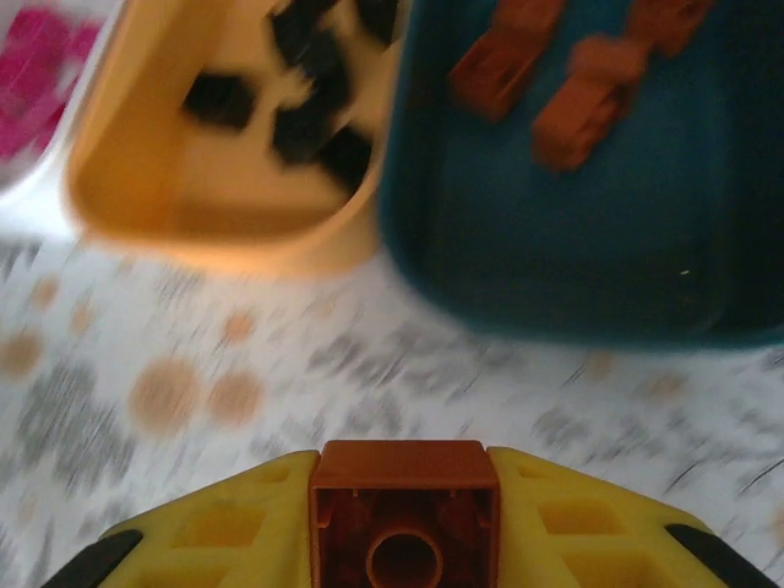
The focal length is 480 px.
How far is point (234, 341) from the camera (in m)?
0.26
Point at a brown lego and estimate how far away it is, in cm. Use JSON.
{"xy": [583, 110], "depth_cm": 21.5}
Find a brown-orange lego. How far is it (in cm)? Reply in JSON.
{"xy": [491, 76], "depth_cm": 24.3}
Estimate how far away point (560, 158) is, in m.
0.23
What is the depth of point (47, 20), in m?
0.34
